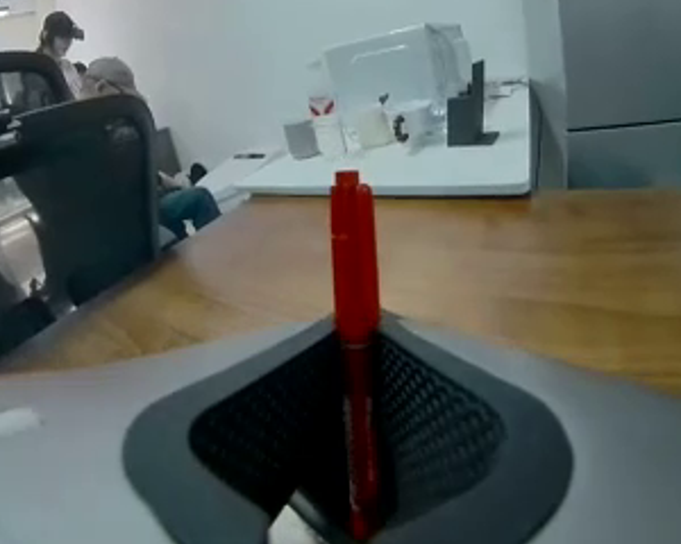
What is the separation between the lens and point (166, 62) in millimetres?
2169

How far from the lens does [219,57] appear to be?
6.188ft

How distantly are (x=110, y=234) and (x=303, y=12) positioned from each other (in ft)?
5.124

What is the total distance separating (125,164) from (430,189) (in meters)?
0.484

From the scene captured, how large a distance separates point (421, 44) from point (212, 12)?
1.842 metres

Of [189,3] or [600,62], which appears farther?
[189,3]

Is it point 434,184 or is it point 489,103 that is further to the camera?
point 489,103

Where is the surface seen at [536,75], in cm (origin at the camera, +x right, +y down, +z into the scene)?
(69.7, -64.2, 95.1)

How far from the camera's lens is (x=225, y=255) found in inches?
19.18

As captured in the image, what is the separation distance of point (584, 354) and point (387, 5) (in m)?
1.579

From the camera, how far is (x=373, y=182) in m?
0.542

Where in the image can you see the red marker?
[352, 300]

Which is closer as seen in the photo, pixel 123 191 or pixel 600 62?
pixel 123 191

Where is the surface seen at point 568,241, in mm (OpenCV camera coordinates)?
(249, -20, 339)

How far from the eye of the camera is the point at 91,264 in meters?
0.516

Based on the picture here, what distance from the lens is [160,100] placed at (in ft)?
8.135

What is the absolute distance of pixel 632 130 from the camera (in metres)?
0.678

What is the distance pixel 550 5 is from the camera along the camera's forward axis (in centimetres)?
60.9
